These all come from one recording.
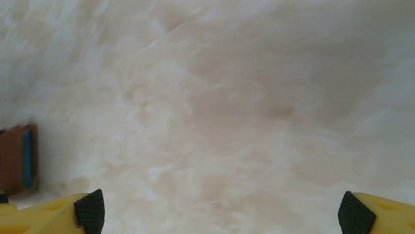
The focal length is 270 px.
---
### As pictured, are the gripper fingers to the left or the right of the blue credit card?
right

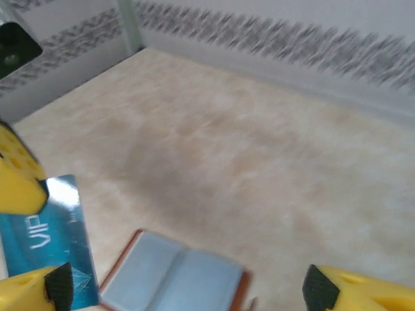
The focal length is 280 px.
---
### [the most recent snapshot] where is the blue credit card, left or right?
left

